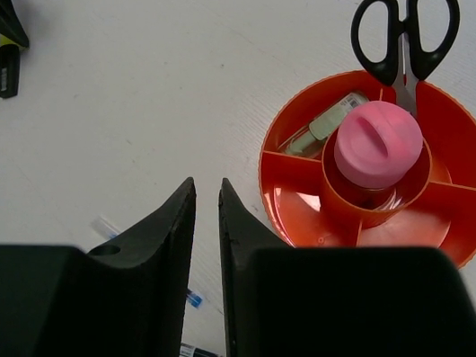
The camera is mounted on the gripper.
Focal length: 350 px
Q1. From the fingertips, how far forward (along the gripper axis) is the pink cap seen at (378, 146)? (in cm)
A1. About 2.9 cm, forward only.

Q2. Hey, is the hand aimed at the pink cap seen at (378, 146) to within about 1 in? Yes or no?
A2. no

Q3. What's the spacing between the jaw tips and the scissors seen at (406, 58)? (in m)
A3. 0.170 m from the fingertips.

